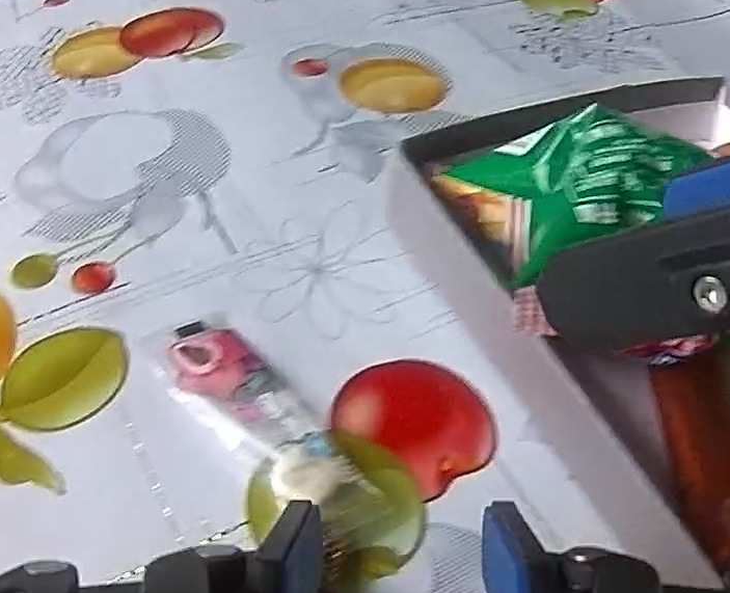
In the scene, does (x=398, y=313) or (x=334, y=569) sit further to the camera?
(x=398, y=313)

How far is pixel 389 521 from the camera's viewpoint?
22.8 centimetres

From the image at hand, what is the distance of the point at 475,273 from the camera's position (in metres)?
0.25

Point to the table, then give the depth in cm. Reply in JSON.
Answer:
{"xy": [195, 130], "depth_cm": 35.6}

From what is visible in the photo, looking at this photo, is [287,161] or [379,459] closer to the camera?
[379,459]

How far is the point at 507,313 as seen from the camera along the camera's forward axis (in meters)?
0.24

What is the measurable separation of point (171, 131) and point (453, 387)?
0.19 m

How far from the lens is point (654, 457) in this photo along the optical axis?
0.24 meters

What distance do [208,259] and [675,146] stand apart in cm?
17.8

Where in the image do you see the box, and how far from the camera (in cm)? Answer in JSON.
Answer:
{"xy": [491, 254], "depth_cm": 26.9}

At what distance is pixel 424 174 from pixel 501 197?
3.7 centimetres

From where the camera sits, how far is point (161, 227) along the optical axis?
12.20 inches

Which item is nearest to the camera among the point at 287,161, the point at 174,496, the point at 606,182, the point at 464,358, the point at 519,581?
the point at 519,581

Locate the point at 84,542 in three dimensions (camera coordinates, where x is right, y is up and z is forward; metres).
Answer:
(-0.087, -0.074, 0.217)

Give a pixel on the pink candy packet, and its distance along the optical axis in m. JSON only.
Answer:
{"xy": [237, 384], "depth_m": 0.254}

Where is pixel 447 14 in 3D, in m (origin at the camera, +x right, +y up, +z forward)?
(0.049, 0.172, 0.446)

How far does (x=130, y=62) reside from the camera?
0.40 meters

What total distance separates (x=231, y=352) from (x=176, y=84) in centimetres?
18.2

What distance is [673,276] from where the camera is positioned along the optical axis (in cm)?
11.3

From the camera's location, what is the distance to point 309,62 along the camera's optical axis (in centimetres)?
39.9
